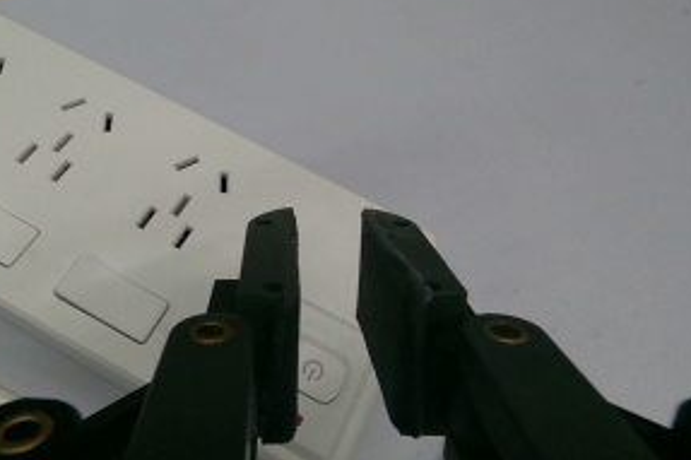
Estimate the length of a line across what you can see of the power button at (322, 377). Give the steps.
Real size ≈ 1.5 cm
Endpoints: (322, 348), (322, 403)
Apparent size = 403 − 348 = 55 px
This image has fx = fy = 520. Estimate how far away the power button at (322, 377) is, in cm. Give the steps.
Distance = focal length × real size / apparent size = 520 × 1.5 / 55 = 14.2 cm
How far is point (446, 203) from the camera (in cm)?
20.1
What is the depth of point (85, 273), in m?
0.147
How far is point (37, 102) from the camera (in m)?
0.172
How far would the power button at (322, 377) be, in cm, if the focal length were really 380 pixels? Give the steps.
Distance = focal length × real size / apparent size = 380 × 1.5 / 55 = 10.4 cm
